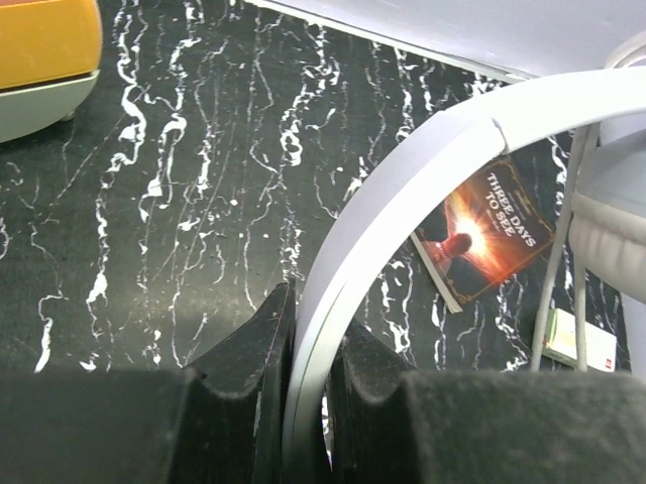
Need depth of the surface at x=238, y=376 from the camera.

0.078 m from the camera.

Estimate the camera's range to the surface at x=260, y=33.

I'd say 0.522 m.

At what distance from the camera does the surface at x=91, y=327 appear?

Somewhere near 0.385 m.

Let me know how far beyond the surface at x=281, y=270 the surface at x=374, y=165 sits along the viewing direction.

Roughly 0.076 m farther from the camera.

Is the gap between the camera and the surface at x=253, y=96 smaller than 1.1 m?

yes

